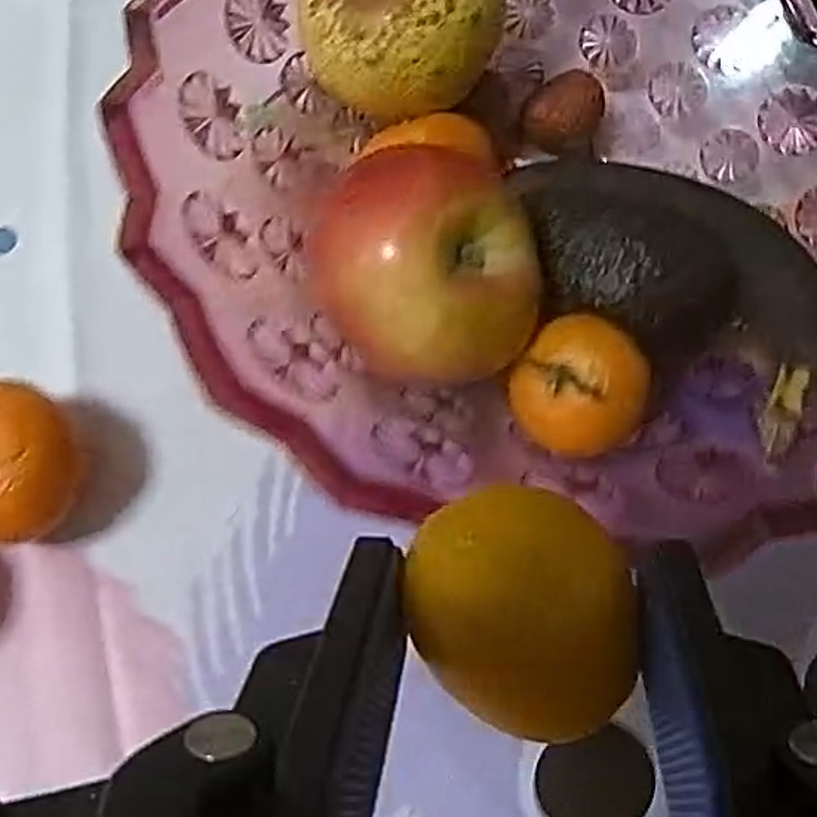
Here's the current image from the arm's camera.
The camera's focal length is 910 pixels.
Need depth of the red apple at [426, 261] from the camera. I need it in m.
0.232 metres.
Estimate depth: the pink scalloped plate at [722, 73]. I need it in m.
0.353 metres.
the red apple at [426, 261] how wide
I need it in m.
0.062 metres.
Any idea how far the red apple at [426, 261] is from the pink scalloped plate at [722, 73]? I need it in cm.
18.5 centimetres.
